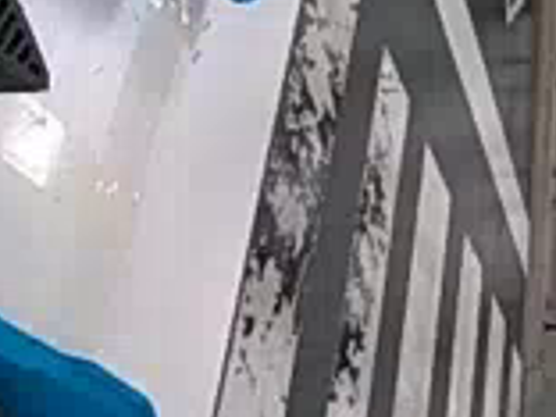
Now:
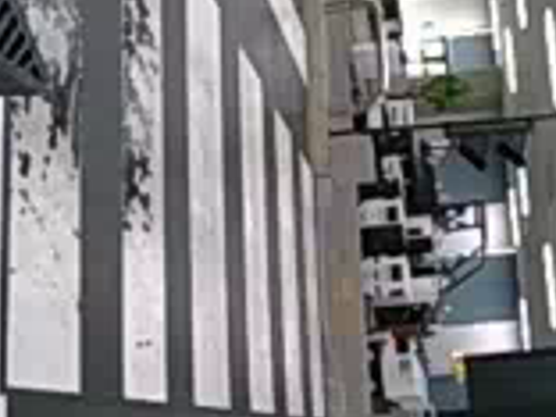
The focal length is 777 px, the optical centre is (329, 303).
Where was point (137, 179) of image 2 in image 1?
[349, 352]
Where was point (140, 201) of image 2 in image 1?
[350, 373]
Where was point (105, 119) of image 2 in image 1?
[328, 291]
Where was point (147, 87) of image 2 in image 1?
[373, 265]
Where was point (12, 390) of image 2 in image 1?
out of view
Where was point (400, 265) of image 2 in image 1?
out of view
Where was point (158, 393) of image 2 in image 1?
out of view
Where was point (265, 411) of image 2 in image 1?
out of view
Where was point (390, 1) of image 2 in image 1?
out of view
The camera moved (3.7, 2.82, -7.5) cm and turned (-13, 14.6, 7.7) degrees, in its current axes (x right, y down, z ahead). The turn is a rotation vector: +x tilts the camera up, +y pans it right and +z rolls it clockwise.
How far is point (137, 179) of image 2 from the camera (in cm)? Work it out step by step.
Match in image 1: (349, 352)
Lens distortion: small
Without the rotation = (349, 352) rotated by (13, -14.6, -7.7) degrees = (141, 184)
Parallax in y = 184 − 179 = 5 px, too small to triangulate
Depth ≈ 300.3 cm
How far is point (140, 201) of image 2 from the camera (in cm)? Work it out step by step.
Match in image 1: (350, 373)
Lens distortion: small
Without the rotation = (350, 373) rotated by (13, -14.6, -7.7) degrees = (146, 205)
Parallax in x = 146 − 140 = 6 px, too small to triangulate
Depth ≈ 301.5 cm
